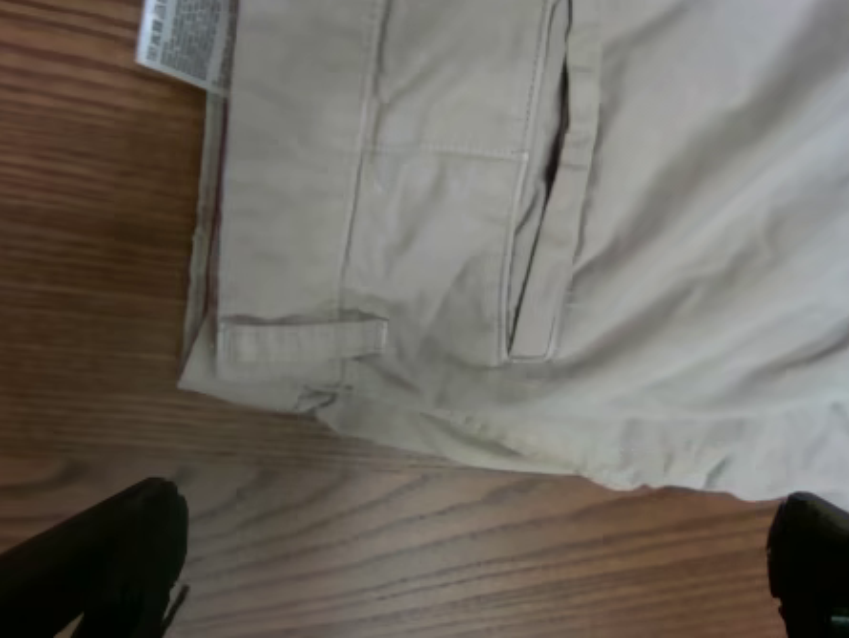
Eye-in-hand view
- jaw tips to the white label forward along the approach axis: 13.1 cm
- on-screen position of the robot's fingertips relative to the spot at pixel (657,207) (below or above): below
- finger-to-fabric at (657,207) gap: 15.4 cm
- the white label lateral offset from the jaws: left by 9.0 cm
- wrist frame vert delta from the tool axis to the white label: up by 6.0 cm
